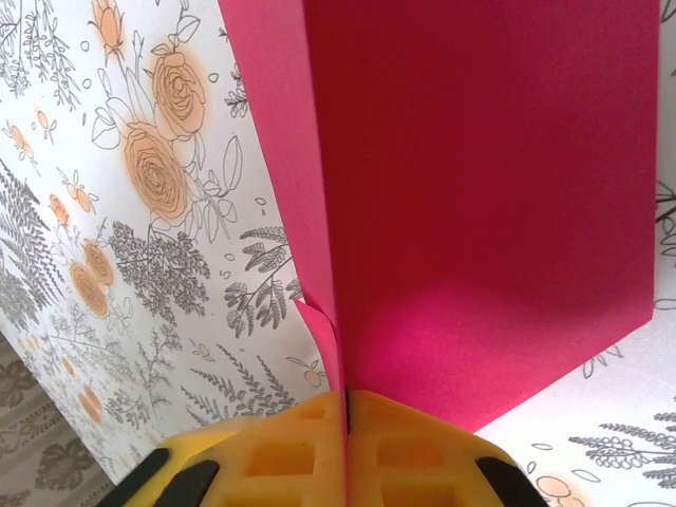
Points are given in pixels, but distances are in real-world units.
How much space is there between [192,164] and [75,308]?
0.220 metres

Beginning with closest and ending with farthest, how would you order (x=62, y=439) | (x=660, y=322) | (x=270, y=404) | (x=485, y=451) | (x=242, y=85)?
(x=485, y=451)
(x=660, y=322)
(x=242, y=85)
(x=270, y=404)
(x=62, y=439)

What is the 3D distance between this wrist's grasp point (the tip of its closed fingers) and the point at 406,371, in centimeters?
3.1

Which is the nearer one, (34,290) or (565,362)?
(565,362)

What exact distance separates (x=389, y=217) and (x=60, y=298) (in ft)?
1.028

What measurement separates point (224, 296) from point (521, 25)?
0.143m

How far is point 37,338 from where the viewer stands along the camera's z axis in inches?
16.42

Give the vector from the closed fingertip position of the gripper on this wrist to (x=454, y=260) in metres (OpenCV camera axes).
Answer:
(0.027, -0.034, 0.009)

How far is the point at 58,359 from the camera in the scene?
40.3 centimetres

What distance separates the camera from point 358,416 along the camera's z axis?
7.6 cm

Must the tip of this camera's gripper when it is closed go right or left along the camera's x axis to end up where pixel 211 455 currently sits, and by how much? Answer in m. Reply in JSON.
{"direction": "left", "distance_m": 0.021}

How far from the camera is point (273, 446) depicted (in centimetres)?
7.0

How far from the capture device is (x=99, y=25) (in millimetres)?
148

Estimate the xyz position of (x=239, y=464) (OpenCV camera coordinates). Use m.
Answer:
(-0.016, 0.032, 0.062)

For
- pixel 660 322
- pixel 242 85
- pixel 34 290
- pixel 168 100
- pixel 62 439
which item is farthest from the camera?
pixel 62 439

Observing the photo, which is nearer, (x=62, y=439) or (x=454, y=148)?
(x=454, y=148)

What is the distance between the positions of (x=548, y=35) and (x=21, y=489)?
0.726 m

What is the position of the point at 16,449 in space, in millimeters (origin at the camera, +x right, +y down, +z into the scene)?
(-432, 261, 543)

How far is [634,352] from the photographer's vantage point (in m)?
0.089

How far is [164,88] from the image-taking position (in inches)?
5.56

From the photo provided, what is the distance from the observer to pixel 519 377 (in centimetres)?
10.8

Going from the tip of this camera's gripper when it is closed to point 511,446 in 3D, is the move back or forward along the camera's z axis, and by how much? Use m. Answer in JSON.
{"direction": "forward", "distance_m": 0.027}

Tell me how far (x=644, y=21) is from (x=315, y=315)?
11.0cm

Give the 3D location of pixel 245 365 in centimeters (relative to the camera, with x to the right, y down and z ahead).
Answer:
(-4.4, 5.2, 19.1)

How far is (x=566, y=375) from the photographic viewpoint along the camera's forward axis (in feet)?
0.331

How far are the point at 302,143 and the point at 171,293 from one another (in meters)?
0.130

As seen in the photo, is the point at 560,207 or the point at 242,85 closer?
the point at 560,207
